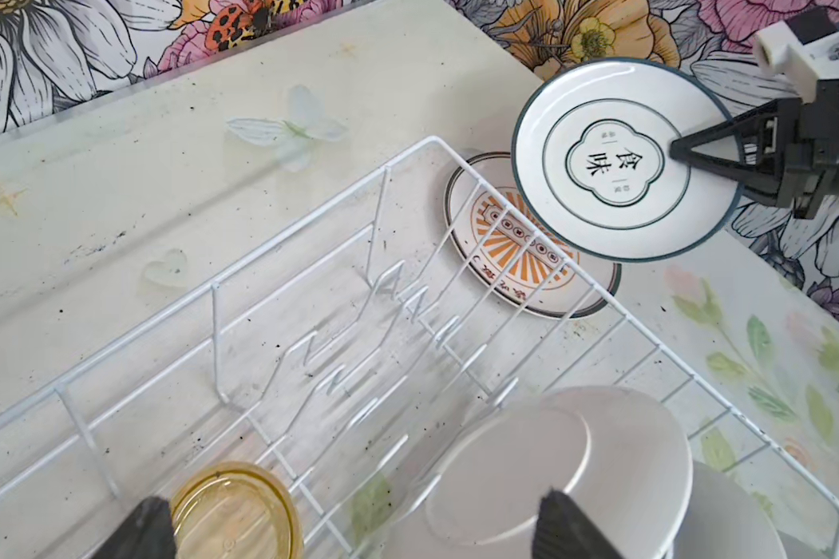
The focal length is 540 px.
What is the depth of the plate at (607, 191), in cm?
44.4
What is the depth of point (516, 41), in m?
0.77
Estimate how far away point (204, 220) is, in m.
0.45
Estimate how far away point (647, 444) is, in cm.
26.2
